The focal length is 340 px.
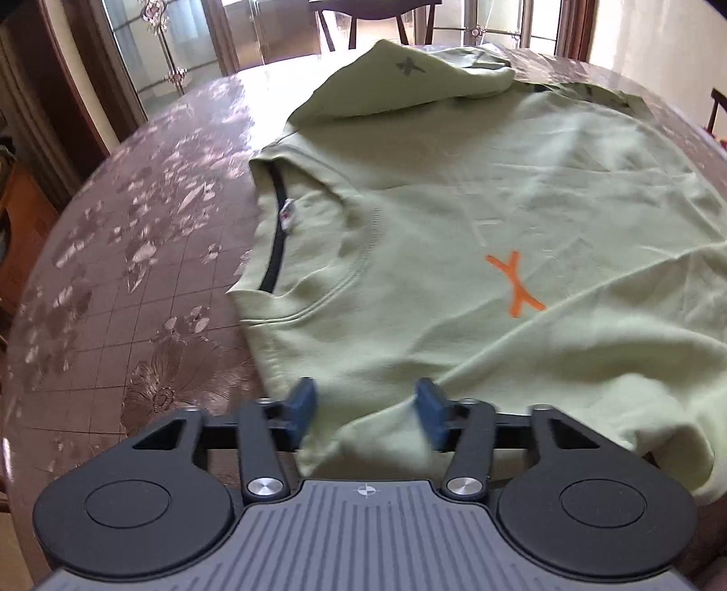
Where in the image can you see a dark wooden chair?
(376,14)

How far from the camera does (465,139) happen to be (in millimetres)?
299

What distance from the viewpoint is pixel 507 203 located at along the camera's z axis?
0.24 m

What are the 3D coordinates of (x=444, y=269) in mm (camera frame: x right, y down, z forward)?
(50, -25, 214)

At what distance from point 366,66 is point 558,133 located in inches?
8.69

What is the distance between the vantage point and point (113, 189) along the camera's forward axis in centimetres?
35.0

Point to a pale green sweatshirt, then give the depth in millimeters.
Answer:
[454, 218], 238 millimeters

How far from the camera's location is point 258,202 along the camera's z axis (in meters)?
0.28

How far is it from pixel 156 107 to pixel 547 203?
263.7 centimetres

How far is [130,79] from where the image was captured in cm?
151.1

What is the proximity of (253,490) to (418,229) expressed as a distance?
8.03 inches

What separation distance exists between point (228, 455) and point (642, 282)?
0.983 ft

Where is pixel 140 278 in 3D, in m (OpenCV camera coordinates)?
(-0.195, -0.025, 0.248)

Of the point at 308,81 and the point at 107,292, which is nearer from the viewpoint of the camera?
the point at 107,292

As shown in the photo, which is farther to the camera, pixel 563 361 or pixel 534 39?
pixel 534 39

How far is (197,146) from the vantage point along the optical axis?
0.37 metres

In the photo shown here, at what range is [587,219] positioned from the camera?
0.23 meters

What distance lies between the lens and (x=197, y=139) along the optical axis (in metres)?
0.38

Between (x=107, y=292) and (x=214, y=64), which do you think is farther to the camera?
(x=214, y=64)
